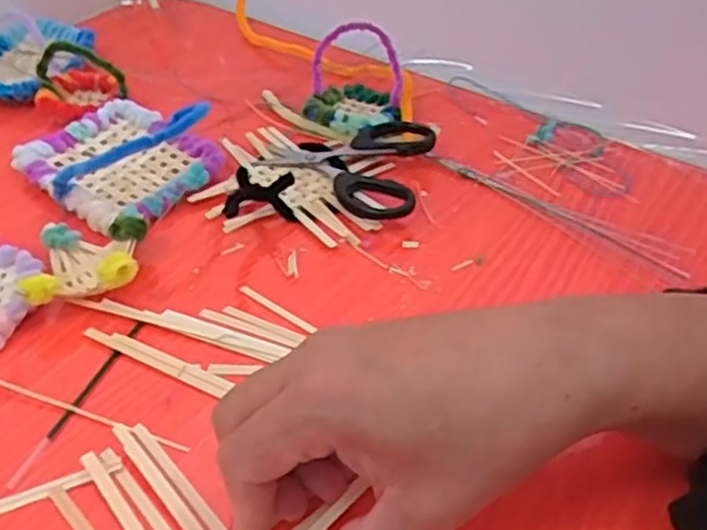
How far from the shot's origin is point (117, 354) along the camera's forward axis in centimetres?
34.7

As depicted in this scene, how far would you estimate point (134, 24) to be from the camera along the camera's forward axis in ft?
2.08

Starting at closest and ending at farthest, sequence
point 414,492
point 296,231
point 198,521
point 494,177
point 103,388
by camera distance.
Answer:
point 414,492 < point 198,521 < point 103,388 < point 296,231 < point 494,177

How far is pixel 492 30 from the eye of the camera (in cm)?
47.1

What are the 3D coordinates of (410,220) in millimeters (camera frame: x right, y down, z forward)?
(33, -25, 429)

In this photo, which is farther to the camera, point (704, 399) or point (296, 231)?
point (296, 231)

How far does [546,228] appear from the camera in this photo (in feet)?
1.41

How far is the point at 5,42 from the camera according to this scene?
559mm

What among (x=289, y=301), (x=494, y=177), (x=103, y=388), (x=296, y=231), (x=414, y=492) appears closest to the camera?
(x=414, y=492)

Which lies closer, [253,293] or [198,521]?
[198,521]

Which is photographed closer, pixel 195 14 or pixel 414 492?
pixel 414 492

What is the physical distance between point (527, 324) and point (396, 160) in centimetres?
23.8

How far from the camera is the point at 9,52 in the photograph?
0.56 metres

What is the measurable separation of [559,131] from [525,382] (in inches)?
12.32

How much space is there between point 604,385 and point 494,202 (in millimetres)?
227

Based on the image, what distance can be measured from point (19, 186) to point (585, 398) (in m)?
0.36

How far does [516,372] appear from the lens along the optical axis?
0.769 ft

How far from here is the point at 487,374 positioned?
23.5cm

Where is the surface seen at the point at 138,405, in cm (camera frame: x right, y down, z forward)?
(-9.5, 6.2, 32.7)

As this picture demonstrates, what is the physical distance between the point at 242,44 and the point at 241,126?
134 mm

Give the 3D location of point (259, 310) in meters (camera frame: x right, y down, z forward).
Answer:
(-0.047, 0.023, 0.372)

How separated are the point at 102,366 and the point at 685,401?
245mm

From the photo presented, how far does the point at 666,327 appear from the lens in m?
0.25
